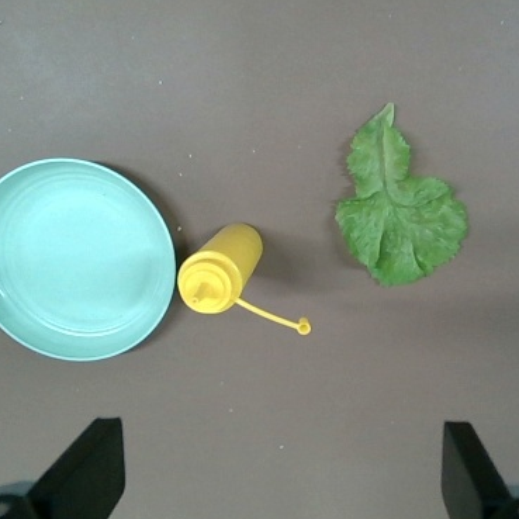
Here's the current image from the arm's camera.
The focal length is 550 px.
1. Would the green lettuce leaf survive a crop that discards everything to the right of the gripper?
No
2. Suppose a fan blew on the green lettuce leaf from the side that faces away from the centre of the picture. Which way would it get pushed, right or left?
Left
